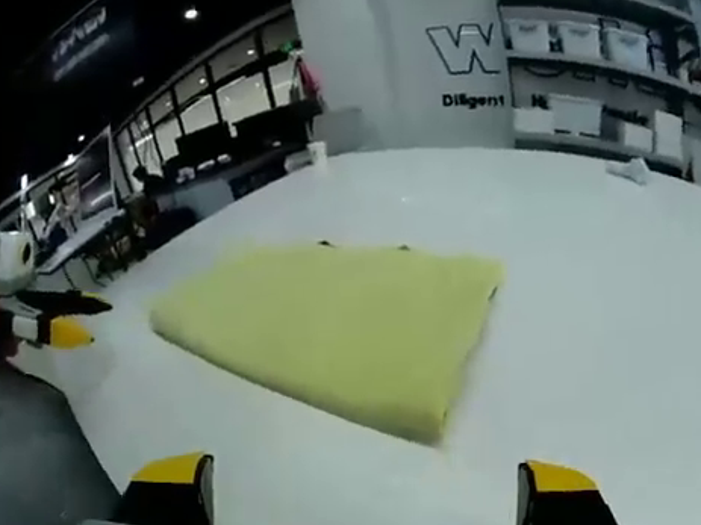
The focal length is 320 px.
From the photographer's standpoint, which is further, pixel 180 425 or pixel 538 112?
pixel 538 112

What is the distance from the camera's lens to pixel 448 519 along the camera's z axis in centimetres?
11.8

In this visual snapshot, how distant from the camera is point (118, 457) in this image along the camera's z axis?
181 millimetres

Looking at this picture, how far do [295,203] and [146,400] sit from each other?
537mm

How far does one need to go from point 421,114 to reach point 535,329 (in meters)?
2.724

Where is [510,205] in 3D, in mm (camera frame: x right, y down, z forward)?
(261, -103, 478)

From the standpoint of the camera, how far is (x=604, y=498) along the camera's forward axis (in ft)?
0.312

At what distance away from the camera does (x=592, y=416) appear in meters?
0.143

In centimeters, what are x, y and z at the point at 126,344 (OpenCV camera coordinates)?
(-30.1, 9.5, 34.3)

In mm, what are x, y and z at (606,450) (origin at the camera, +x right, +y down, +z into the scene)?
(154, 103, 120)

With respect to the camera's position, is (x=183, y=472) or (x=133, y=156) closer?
(x=183, y=472)

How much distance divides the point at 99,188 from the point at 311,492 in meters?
0.935

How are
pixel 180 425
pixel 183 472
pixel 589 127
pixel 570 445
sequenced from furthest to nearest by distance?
pixel 589 127
pixel 180 425
pixel 570 445
pixel 183 472

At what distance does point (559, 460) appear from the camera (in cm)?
12.8

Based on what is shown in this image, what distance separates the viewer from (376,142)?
2.599m

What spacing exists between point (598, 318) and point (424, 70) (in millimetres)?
2755

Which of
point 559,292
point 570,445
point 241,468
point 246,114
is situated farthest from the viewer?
point 246,114

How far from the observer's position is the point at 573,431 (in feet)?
0.460

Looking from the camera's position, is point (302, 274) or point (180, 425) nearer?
point (180, 425)

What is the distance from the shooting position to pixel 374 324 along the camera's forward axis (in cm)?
27.4

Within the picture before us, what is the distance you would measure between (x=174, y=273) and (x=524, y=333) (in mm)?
541

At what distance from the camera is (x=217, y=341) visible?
30.0 centimetres

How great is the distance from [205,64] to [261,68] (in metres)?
1.116
